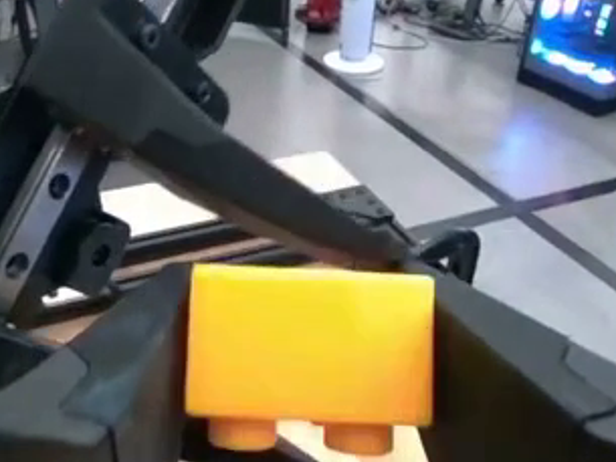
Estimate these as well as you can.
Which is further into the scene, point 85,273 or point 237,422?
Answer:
Point 85,273
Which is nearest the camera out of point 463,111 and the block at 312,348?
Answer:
The block at 312,348
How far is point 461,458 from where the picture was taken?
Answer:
~0.088 meters
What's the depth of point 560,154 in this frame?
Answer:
~2.804 meters
